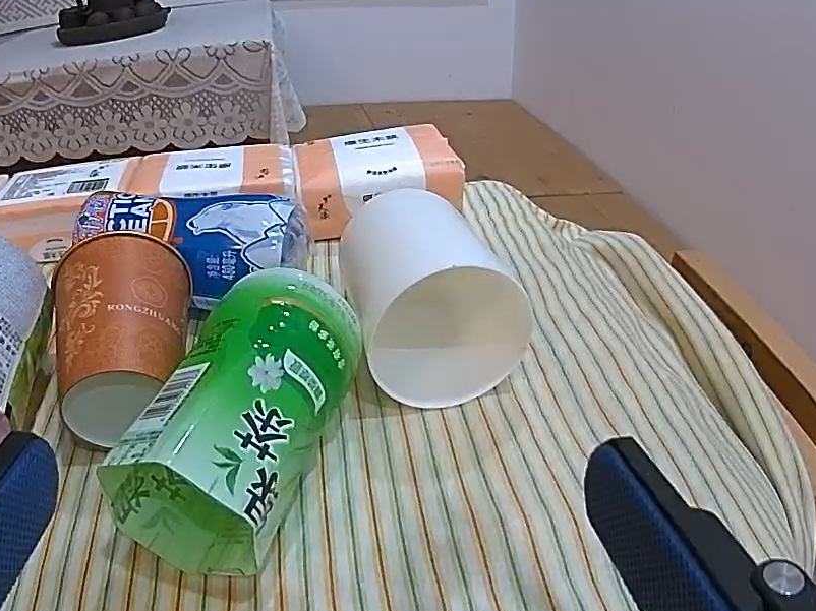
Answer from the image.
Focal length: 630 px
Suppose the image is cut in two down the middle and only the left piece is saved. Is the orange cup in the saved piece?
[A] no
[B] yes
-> [B]
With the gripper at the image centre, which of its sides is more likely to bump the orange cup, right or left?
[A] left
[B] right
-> [A]
